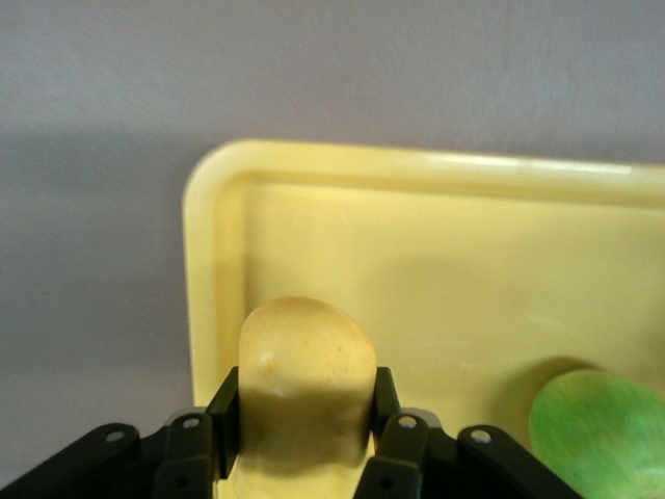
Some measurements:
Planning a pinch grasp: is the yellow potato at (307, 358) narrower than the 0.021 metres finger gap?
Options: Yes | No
No
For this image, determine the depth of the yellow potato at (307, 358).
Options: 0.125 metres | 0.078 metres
0.125 metres
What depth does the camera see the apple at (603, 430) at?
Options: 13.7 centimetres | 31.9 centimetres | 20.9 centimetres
20.9 centimetres
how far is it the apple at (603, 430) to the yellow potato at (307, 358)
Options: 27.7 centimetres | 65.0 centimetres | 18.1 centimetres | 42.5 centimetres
18.1 centimetres
